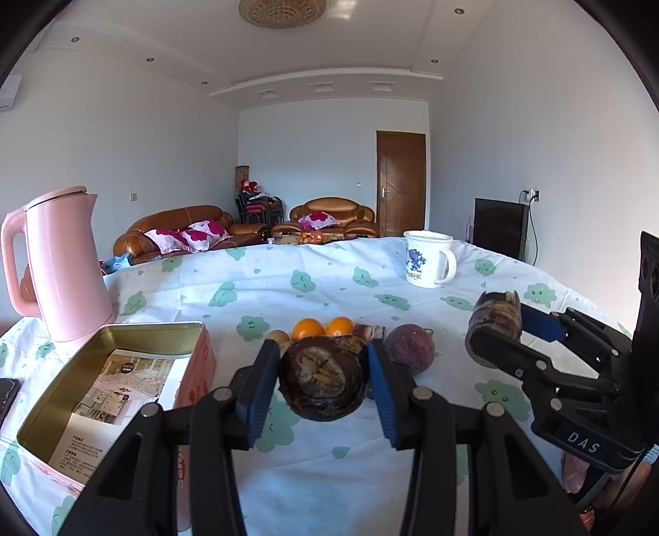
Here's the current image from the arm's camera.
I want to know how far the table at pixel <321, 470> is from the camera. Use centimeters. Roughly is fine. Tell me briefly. The table at pixel <321, 470> is at a depth of 13 cm.
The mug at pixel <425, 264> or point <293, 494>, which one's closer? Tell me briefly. Depth-wise, of point <293, 494> and the mug at pixel <425, 264>, the nearer is point <293, 494>.
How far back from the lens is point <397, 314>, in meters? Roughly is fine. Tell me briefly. The range from the camera to point <397, 314> is 0.35 m.
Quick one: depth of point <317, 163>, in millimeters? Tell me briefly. The distance between the lens and point <317, 163> is 4096 mm.
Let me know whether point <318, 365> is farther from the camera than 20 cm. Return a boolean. false
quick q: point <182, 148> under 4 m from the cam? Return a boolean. true
